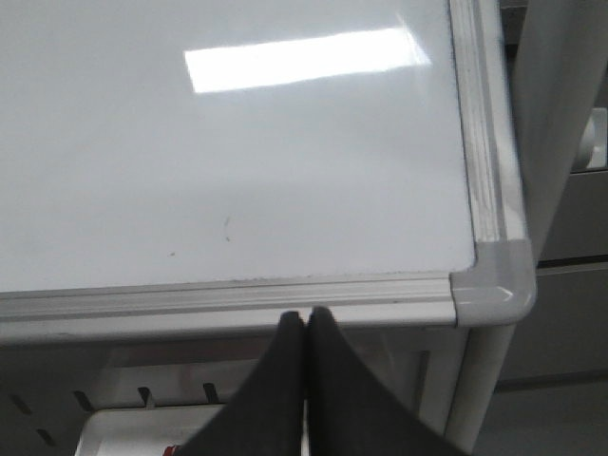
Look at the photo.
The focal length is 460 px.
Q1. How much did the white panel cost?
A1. Can't tell from the photo.

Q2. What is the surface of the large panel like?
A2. It is smooth, white and glossy, with a few small dark marks.

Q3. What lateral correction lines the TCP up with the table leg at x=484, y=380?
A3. right 96 millimeters

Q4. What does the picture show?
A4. A close view of a white, glossy panel with a grey frame and a rounded corner piece, with a dark pointed gripper at the bottom and part of a white object with a red spot below.

